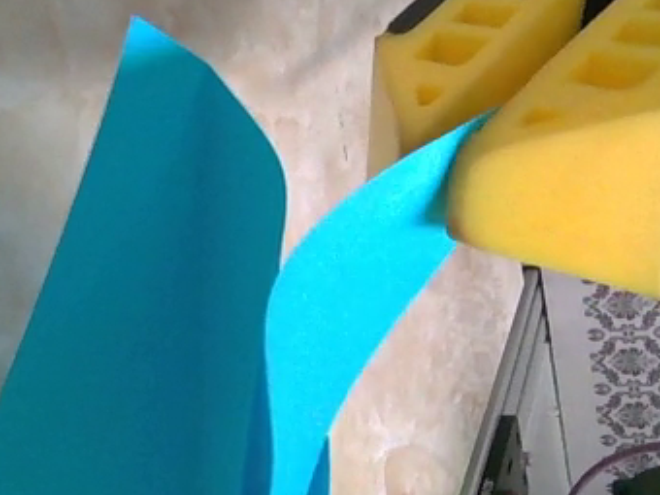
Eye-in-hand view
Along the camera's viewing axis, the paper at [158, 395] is 10.7 centimeters out.
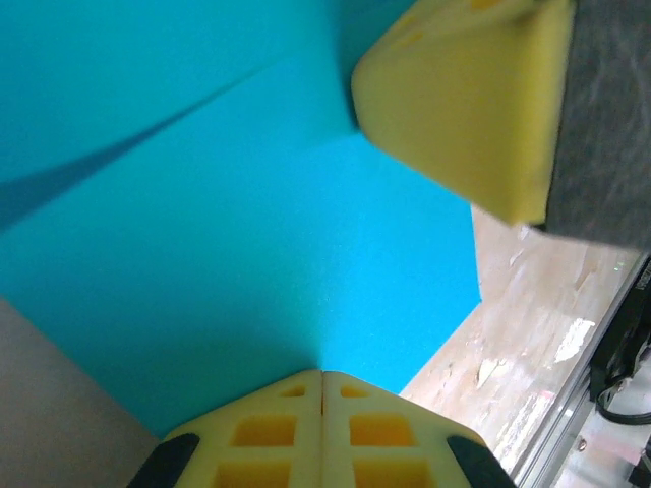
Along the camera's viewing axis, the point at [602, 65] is 4.7 centimeters out.
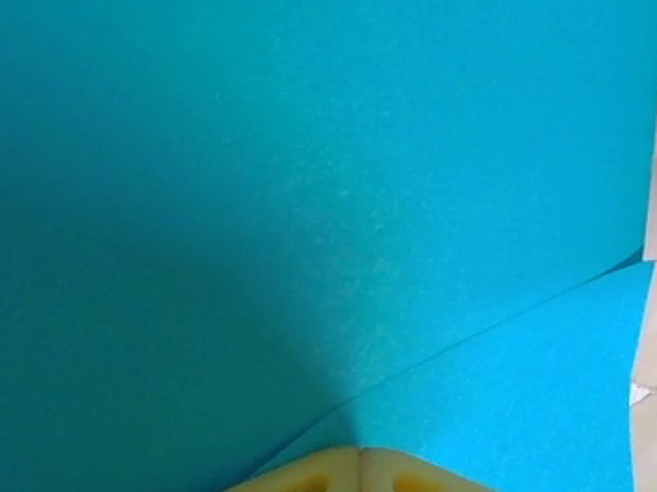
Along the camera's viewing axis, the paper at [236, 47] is 7.0 centimeters out.
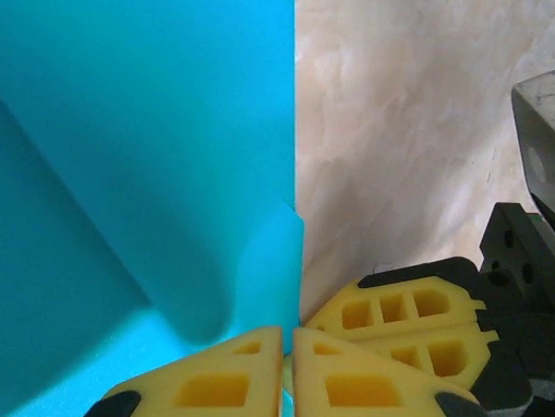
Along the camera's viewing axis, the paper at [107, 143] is 8.2 centimeters out.
